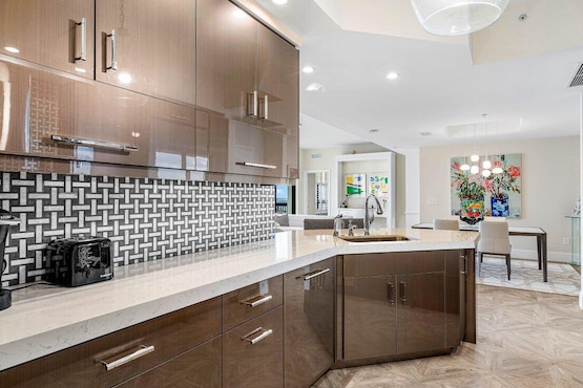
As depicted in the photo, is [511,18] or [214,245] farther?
[511,18]

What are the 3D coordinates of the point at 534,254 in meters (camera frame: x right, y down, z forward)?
(4.57, 1.14, 6.58)

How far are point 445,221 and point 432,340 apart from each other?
3.23 m

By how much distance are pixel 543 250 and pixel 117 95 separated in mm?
5559

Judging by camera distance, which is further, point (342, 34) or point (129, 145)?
point (342, 34)

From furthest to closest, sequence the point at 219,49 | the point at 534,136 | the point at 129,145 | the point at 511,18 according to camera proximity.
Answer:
the point at 534,136
the point at 511,18
the point at 219,49
the point at 129,145

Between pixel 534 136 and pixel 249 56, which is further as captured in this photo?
pixel 534 136

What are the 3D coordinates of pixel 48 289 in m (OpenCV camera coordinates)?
(-0.84, 0.33, 1.28)

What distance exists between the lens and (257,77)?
208 centimetres

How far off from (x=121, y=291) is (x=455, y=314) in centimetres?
232

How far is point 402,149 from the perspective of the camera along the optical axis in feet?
26.3

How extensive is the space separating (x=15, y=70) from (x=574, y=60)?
3670mm

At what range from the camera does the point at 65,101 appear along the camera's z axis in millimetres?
1210

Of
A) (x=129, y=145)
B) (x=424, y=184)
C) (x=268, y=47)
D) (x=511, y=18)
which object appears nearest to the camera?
(x=129, y=145)

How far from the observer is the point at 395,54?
9.08 feet

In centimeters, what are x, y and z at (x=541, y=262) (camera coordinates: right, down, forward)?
(396, 109, 553)

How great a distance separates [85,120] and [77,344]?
0.73 m

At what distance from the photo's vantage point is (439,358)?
2.59m

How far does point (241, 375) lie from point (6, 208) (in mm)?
1083

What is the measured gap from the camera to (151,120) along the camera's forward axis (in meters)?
1.49

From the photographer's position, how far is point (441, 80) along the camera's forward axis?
11.1ft

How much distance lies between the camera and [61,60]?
1202 mm

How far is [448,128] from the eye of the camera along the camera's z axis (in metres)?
6.35
